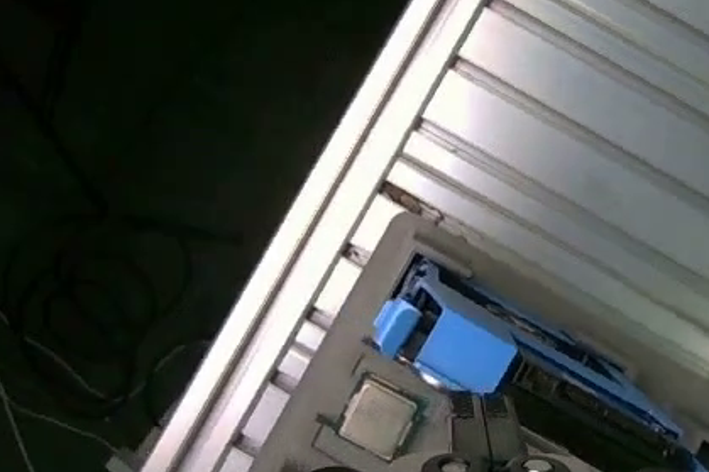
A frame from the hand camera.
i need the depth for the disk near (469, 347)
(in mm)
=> 208 mm
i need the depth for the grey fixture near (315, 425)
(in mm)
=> 346 mm
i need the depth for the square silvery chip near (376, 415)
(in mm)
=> 343 mm
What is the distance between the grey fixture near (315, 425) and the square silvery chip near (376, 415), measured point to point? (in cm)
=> 3.3 cm
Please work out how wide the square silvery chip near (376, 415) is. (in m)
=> 0.033 m
